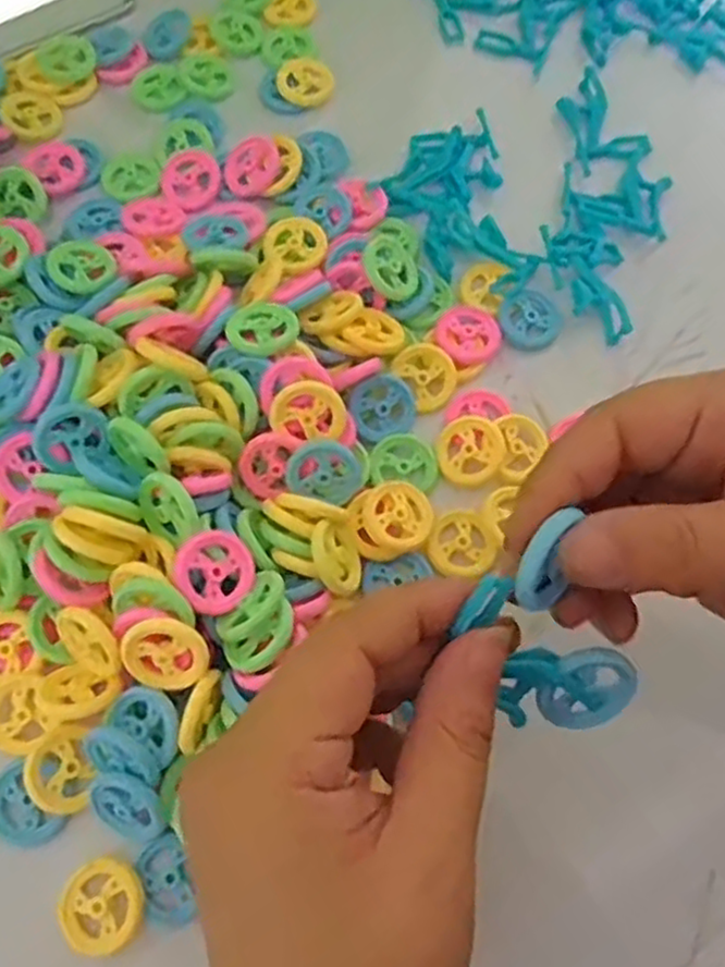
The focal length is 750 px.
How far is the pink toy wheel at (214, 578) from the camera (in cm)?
27.4
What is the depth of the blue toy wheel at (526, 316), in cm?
35.1
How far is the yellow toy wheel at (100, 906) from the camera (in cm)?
26.0
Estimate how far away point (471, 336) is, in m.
0.34
